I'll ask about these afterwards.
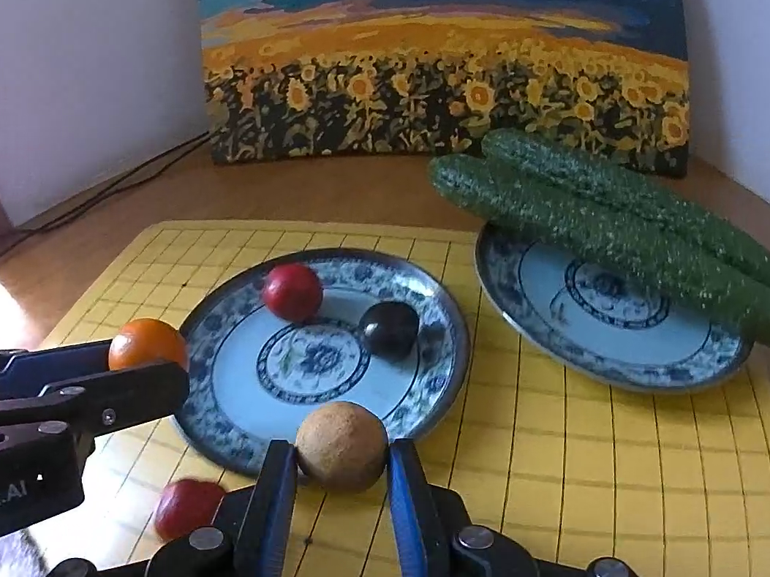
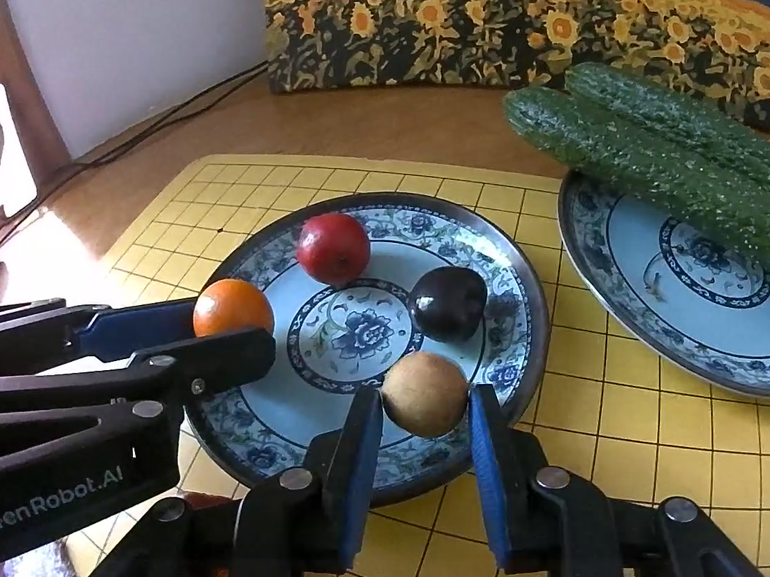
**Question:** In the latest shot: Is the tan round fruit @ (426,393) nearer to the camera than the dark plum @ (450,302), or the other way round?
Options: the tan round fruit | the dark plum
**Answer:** the tan round fruit

